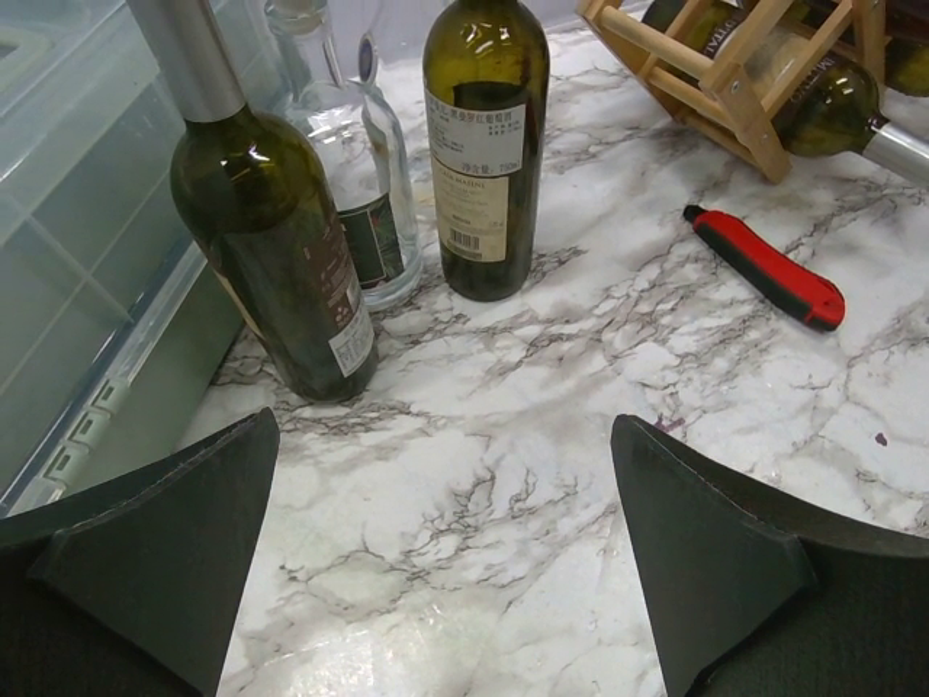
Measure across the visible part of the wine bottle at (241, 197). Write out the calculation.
Real size ≈ 7.0 cm
Endpoints: (190, 228), (314, 154)
Size in the image = √((314 − 190)² + (228 − 154)²) = 144 px
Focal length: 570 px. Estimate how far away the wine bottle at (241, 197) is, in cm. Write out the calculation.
Distance = focal length × real size ÷ size in the image = 570 × 7.0 ÷ 144 = 27.7 cm
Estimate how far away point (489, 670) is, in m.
0.323
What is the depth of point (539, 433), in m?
0.401
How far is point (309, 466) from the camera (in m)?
0.393
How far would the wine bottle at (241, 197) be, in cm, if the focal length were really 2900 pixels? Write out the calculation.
Distance = focal length × real size ÷ size in the image = 2900 × 7.0 ÷ 144 = 141.0 cm
